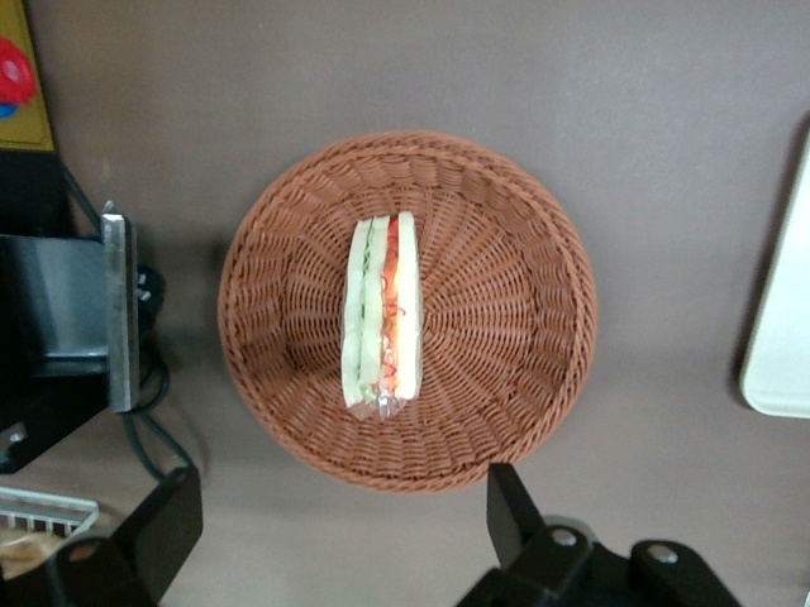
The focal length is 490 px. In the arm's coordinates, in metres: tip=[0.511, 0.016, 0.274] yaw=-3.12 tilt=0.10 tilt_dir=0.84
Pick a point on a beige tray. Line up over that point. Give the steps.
Beige tray: at (785, 299)
Spot straight below the gripper: (405, 328)
Gap right in the image ≈ 0.312 m
Gap up in the image ≈ -0.002 m
Image right, in the arm's axes = (cos(yaw), sin(yaw)) = (cos(-3.12), sin(-3.12)) = (-1.000, -0.022)
Image up, in the arm's axes = (-sin(yaw), cos(yaw)) = (0.022, -1.000)
Move = gap right × image right + gap up × image up = 0.312 × (-1.000, -0.022) + (-0.002) × (0.022, -1.000) = (-0.312, -0.005) m
New position = tip + move = (0.511, 0.016) + (-0.312, -0.005) = (0.199, 0.011) m
Distance to move = √((-0.312)² + (-0.005)²) = 0.312 m
Already lined up (within 0.02 m)? 0.312 ≥ 0.02, so no
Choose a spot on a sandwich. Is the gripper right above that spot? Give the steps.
Sandwich: at (380, 314)
Spot straight below the gripper: (405, 328)
Gap right in the image ≈ -0.018 m
Gap up in the image ≈ 0.007 m
Image right, in the arm's axes = (cos(yaw), sin(yaw)) = (cos(-3.12), sin(-3.12)) = (-1.000, -0.022)
Image up, in the arm's axes = (-sin(yaw), cos(yaw)) = (0.022, -1.000)
Move = gap right × image right + gap up × image up = -0.018 × (-1.000, -0.022) + 0.007 × (0.022, -1.000) = (0.018, -0.007) m
New position = tip + move = (0.511, 0.016) + (0.018, -0.007) = (0.529, 0.009) m
Distance to move = √(0.018² + (-0.007)²) = 0.019 m
Lined up (within 0.02 m)? 0.019 < 0.02, so yes
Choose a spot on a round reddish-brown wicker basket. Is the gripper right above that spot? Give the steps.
Round reddish-brown wicker basket: at (506, 367)
Spot straight below the gripper: (405, 328)
Gap right in the image ≈ 0.082 m
Gap up in the image ≈ -0.062 m
Image right, in the arm's axes = (cos(yaw), sin(yaw)) = (cos(-3.12), sin(-3.12)) = (-1.000, -0.022)
Image up, in the arm's axes = (-sin(yaw), cos(yaw)) = (0.022, -1.000)
Move = gap right × image right + gap up × image up = 0.082 × (-1.000, -0.022) + (-0.062) × (0.022, -1.000) = (-0.083, 0.060) m
New position = tip + move = (0.511, 0.016) + (-0.083, 0.060) = (0.428, 0.076) m
Distance to move = √((-0.083)² + 0.060²) = 0.102 m
Lined up (within 0.02 m)? 0.102 ≥ 0.02, so no
